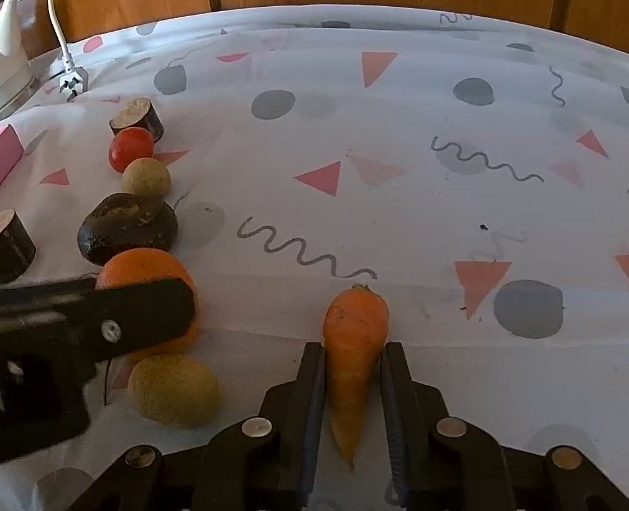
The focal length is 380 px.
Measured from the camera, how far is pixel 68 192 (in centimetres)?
20.8

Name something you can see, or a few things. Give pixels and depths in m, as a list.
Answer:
- kiwi (174, 390): 0.104 m
- carrot (355, 359): 0.115 m
- patterned cloth (485, 191): 0.179 m

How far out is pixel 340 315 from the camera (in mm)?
123

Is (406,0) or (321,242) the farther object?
(406,0)

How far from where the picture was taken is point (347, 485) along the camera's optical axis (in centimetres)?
9.9

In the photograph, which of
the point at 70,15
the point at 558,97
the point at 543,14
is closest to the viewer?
the point at 558,97

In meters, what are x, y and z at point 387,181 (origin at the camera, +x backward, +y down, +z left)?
(-0.189, -0.038, -0.037)

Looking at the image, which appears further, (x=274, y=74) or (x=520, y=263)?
(x=274, y=74)

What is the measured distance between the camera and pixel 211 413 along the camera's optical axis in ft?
0.36

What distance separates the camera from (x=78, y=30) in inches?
15.70

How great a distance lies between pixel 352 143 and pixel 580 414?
17.9 cm

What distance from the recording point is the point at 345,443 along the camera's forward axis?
0.10 meters

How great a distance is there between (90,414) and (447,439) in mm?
124

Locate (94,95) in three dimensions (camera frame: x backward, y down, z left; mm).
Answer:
(-288, -145, 207)

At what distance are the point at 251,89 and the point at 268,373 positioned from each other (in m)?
0.21

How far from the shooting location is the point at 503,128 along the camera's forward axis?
21.3cm

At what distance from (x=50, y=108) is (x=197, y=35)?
0.604ft

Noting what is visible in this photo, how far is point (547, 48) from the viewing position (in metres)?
0.29
